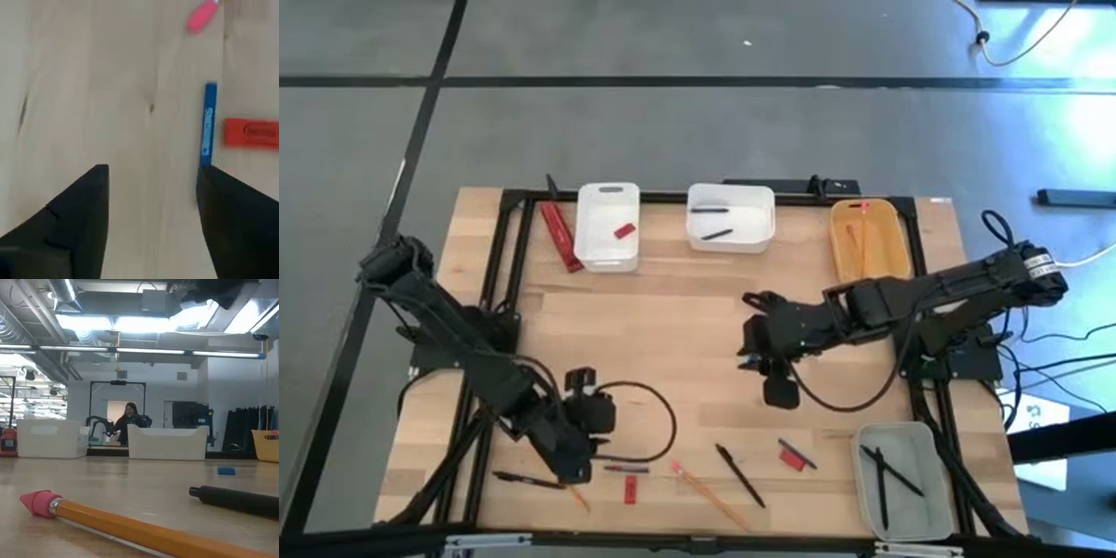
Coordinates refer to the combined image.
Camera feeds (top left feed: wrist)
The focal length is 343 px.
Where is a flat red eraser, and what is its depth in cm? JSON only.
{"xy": [257, 134], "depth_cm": 23.7}
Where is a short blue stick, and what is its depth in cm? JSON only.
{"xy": [208, 126], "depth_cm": 23.7}
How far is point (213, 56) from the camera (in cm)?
24.7
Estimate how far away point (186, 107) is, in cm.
24.2
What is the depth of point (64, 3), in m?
0.245
